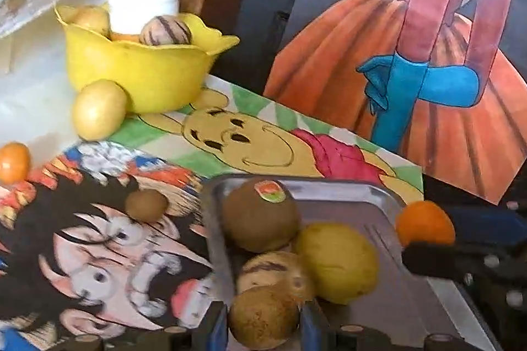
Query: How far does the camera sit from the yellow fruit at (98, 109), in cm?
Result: roughly 35.5 cm
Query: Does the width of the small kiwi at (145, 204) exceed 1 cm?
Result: yes
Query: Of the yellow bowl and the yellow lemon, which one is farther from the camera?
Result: the yellow bowl
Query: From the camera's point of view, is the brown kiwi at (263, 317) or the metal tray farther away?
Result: the metal tray
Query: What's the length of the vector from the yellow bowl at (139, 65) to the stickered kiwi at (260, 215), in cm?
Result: roughly 20.8 cm
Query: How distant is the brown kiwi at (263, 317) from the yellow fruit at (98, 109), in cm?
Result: roughly 29.5 cm
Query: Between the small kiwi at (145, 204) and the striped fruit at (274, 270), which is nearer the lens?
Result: the striped fruit
